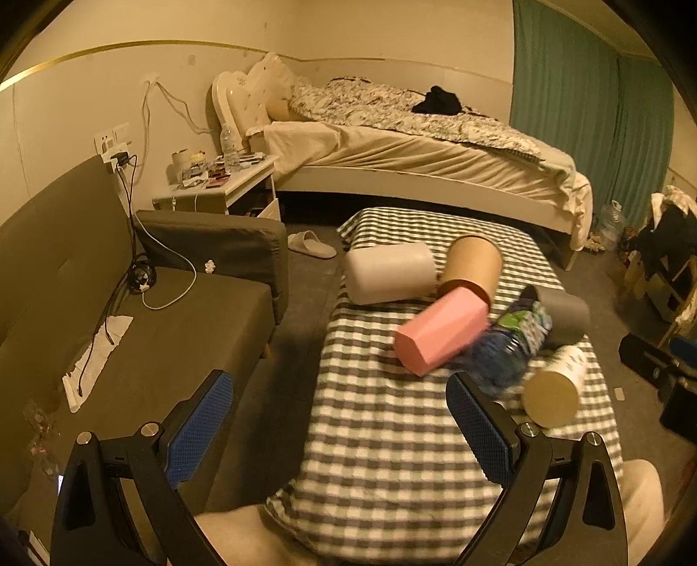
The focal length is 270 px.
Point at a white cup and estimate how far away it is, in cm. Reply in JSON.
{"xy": [389, 272], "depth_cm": 30.0}
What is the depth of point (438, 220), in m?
0.513
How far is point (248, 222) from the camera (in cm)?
66.9
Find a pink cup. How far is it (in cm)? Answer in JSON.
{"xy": [441, 338], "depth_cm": 24.2}
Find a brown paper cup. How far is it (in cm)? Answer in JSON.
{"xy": [472, 266], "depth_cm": 28.4}
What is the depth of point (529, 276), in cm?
38.7
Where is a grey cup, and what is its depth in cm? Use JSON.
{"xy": [563, 318], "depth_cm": 24.1}
